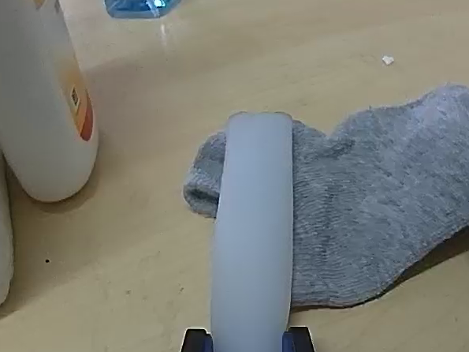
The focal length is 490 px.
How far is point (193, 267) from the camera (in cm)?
15.1
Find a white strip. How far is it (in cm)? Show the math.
Pixel: (251, 253)
Opposite edges: (210, 286), (291, 288)
Span in pixels = sqrt((291 - 210)^2 + (288 - 286)^2) = 81 px
Physical span: about 2.2 cm
Depth = focal length * physical span / span in pixels = 490 * 2.2 / 81 = 13.3 cm
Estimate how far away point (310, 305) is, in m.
0.14
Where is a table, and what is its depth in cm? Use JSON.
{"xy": [399, 24], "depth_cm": 24.3}
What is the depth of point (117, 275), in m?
0.15
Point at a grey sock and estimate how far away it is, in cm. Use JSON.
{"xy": [387, 182], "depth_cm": 15.4}
